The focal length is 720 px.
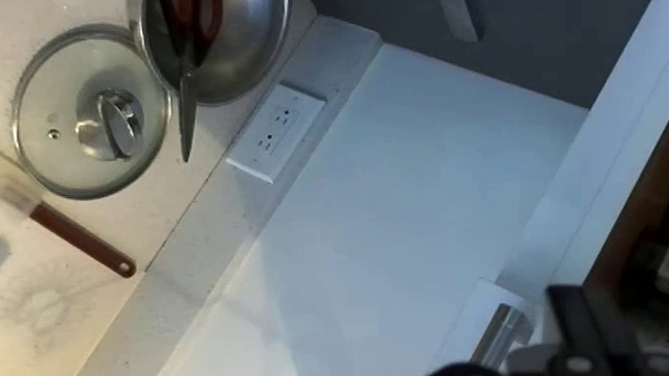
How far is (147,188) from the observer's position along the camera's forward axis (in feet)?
2.889

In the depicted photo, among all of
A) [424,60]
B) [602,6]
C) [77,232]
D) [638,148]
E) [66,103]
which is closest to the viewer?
[638,148]

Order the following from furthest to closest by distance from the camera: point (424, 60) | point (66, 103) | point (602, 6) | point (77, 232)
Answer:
point (424, 60) > point (77, 232) > point (66, 103) > point (602, 6)

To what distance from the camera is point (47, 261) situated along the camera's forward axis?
807 mm

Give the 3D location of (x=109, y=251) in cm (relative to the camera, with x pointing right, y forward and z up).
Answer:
(-25.3, 86.6, -7.6)

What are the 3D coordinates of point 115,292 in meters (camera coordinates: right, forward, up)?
(-0.258, 0.899, -0.128)

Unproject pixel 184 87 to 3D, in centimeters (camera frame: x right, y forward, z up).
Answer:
(-15.0, 78.1, 10.2)

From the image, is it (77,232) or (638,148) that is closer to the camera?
(638,148)

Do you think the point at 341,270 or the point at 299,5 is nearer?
the point at 341,270

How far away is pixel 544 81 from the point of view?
2.664 ft

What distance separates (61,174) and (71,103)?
0.073 m

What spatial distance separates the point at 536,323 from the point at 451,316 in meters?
0.384

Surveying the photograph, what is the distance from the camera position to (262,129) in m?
0.956

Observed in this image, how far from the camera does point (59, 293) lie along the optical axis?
2.739 ft

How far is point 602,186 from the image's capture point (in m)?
0.442

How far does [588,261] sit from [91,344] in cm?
66.4

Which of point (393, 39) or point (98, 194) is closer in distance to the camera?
point (98, 194)

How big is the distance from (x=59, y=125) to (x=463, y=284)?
17.27 inches

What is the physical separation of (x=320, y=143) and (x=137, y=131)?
229 mm

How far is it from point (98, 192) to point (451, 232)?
1.258ft

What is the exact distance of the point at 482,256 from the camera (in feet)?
2.563

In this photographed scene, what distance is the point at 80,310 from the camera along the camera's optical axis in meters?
0.865

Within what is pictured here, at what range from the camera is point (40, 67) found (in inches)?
28.59
